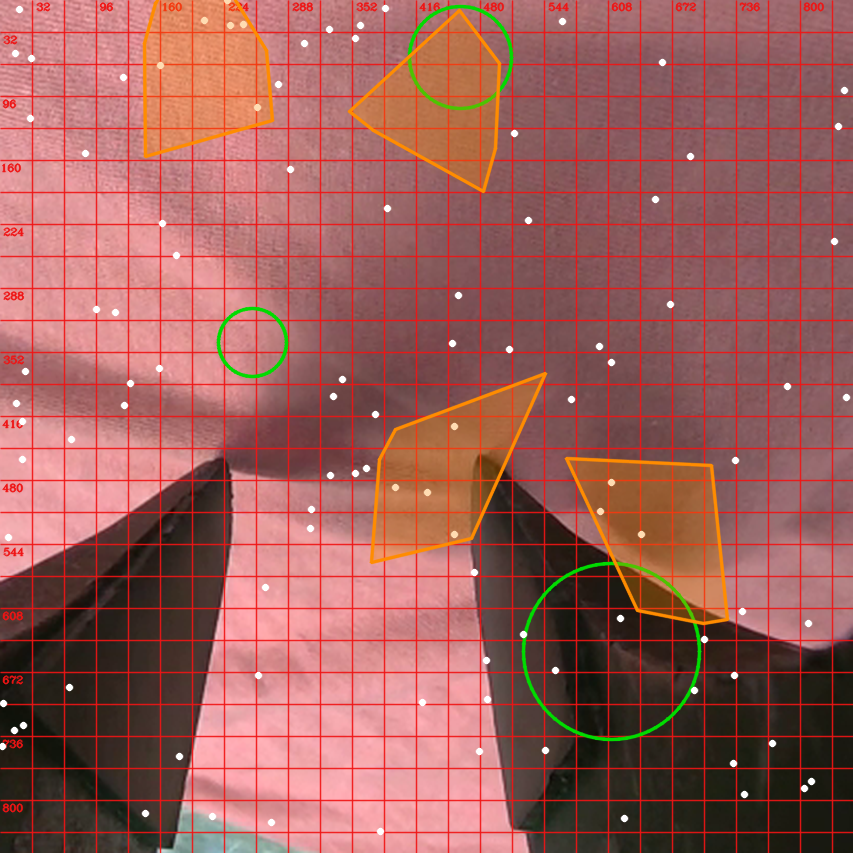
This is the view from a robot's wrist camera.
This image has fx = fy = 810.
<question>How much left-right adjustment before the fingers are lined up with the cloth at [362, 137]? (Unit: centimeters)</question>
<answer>Right 0.3 cm.</answer>
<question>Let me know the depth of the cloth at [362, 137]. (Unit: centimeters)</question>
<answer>10.9 cm.</answer>
